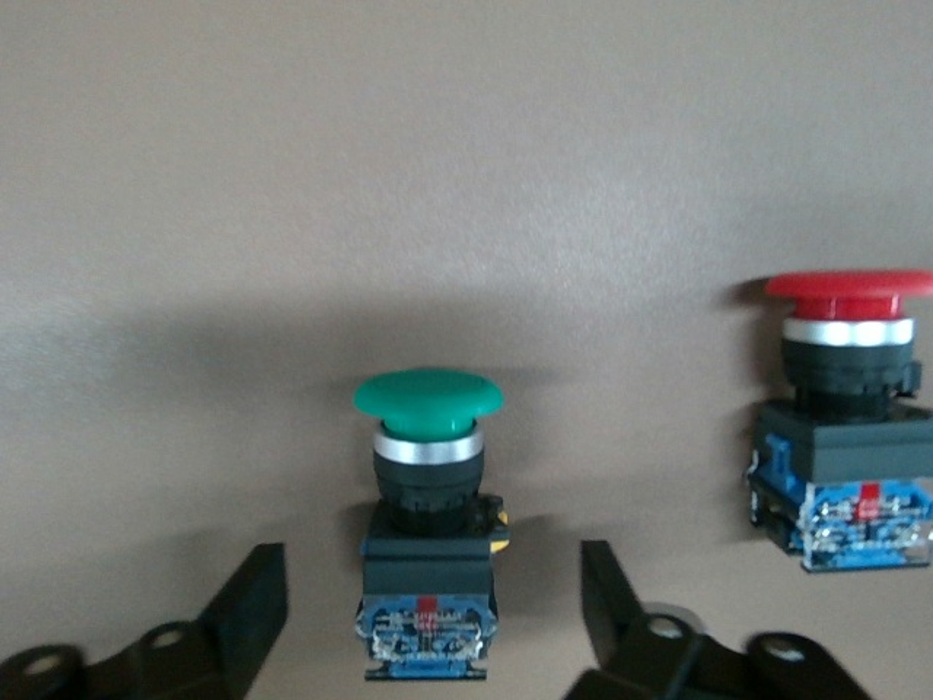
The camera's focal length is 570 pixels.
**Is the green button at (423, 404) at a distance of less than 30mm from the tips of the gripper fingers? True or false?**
false

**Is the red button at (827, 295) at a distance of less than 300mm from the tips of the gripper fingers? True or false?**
true

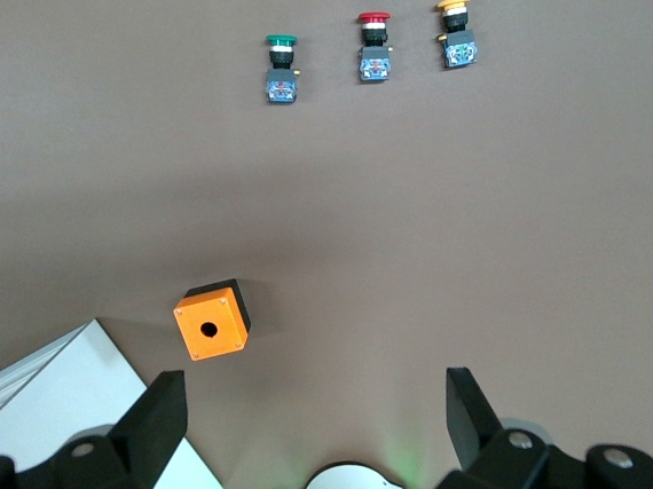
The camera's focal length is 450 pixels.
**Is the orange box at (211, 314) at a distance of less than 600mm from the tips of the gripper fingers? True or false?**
true

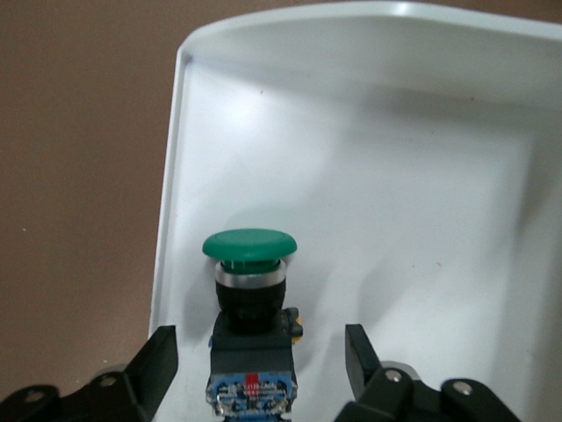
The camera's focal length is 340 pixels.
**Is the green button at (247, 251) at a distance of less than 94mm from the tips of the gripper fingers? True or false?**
true

